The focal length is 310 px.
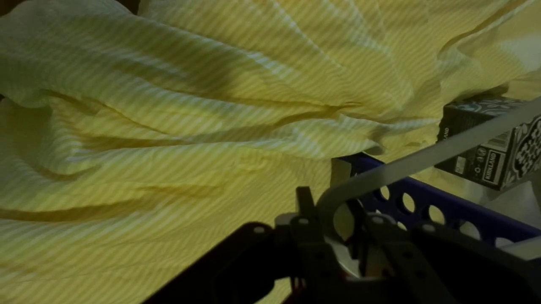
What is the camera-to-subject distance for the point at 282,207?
400 millimetres

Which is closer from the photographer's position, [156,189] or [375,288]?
[375,288]

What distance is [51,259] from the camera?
0.880 ft

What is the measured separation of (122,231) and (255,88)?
0.588 ft

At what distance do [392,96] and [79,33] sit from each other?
0.332 meters

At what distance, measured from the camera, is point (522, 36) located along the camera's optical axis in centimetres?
48.2

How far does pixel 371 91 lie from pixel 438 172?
0.853ft

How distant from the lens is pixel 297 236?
11.6 cm

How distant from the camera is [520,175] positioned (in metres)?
0.470

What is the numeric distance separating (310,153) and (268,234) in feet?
0.715

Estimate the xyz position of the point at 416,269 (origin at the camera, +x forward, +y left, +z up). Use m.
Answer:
(0.086, -0.040, -0.032)

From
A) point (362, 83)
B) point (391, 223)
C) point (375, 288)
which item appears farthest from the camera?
point (362, 83)

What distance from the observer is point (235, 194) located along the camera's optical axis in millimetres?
320

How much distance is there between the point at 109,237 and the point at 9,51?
195 millimetres

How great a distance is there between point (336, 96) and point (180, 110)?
0.172 m

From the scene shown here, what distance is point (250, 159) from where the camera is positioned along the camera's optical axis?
1.005ft

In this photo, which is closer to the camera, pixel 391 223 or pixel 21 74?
pixel 391 223

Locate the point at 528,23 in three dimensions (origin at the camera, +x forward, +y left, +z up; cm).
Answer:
(48.7, -40.2, 20.6)

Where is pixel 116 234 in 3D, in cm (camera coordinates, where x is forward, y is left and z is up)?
(27.4, 13.9, -7.1)

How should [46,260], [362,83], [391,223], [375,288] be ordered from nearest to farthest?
[375,288], [391,223], [46,260], [362,83]

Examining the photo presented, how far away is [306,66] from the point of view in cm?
31.1

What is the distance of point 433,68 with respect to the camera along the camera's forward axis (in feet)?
1.308

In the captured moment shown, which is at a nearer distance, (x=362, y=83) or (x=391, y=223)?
(x=391, y=223)
